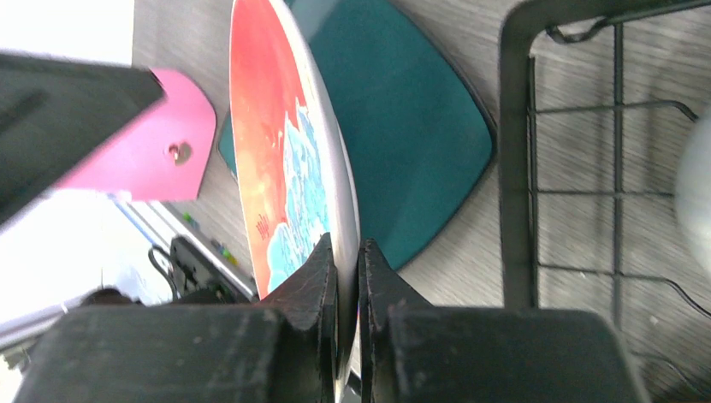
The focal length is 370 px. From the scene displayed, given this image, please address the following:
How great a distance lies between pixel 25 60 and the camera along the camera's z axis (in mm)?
125

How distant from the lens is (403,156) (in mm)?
209

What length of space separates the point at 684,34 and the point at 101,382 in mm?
210

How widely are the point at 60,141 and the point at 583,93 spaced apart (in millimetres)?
219

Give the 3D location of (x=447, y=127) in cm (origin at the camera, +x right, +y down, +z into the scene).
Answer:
(4.7, -3.8, 19.1)

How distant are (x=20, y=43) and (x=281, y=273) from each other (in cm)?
40.6

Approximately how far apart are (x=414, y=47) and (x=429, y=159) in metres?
0.059

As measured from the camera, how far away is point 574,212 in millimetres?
184

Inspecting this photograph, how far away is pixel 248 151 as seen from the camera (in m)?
0.253

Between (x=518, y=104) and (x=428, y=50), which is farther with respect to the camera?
(x=428, y=50)

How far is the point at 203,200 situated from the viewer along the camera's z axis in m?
0.384

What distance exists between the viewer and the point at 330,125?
12.5 centimetres

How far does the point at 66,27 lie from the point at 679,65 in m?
0.548

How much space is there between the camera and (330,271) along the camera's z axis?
0.346ft

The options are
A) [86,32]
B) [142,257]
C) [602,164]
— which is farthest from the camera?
[142,257]

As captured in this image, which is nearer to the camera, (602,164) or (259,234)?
(602,164)

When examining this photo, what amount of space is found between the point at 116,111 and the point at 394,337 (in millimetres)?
150

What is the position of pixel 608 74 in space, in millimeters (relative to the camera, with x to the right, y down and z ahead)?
(114, -57, 164)

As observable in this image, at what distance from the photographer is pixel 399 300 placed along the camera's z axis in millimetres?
84

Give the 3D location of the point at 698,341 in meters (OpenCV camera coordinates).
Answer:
(0.155, 0.063, 0.164)

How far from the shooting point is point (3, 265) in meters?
0.492

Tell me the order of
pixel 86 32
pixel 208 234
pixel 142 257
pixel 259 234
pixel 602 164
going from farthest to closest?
pixel 142 257
pixel 86 32
pixel 208 234
pixel 259 234
pixel 602 164

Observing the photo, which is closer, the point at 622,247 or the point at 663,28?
the point at 663,28
